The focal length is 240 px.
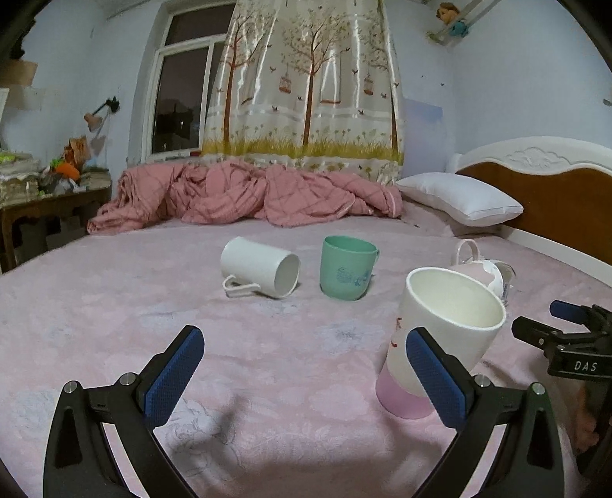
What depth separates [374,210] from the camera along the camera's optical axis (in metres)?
1.225

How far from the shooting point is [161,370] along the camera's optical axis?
65mm

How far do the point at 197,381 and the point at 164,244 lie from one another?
57.1cm

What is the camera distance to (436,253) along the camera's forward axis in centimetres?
62.4

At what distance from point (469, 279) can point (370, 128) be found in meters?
1.279

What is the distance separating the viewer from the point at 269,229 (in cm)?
86.3

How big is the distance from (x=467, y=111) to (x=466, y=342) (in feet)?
5.598

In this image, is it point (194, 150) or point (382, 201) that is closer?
point (382, 201)

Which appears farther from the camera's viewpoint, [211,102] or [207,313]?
[211,102]

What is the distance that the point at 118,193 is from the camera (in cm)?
81.7

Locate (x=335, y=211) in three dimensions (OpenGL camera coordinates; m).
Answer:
(0.132, 0.169, -1.081)

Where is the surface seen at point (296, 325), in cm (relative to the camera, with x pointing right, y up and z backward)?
(-1.1, -9.2, -28.1)

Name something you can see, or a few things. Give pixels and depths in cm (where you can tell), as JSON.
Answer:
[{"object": "white pillow", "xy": [460, 202], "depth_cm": 78.0}, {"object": "cluttered side table", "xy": [46, 192]}, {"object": "crumpled pink quilt", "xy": [246, 196], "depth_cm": 99.8}, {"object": "plain white mug", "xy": [262, 266], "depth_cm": 34.4}, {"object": "wooden headboard", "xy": [558, 204]}, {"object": "green mug", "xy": [347, 266], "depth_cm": 35.2}]

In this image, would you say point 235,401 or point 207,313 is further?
point 207,313

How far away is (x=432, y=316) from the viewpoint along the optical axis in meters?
0.113

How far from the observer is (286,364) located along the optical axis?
0.687 ft

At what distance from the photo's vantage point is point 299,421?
0.140 meters

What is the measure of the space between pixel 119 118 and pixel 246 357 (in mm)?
1841
